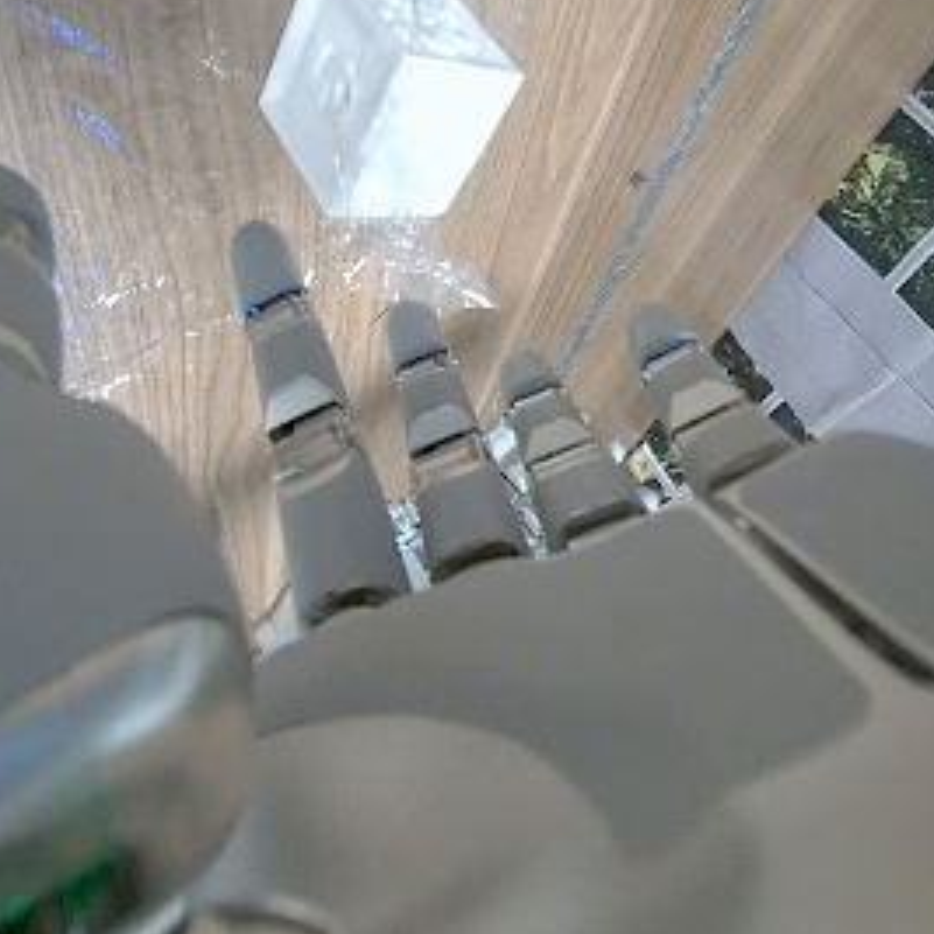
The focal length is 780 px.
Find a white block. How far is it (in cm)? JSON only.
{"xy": [393, 82], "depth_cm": 21.7}
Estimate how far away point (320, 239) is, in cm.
34.0
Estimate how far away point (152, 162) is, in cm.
26.1
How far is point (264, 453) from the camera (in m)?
0.463
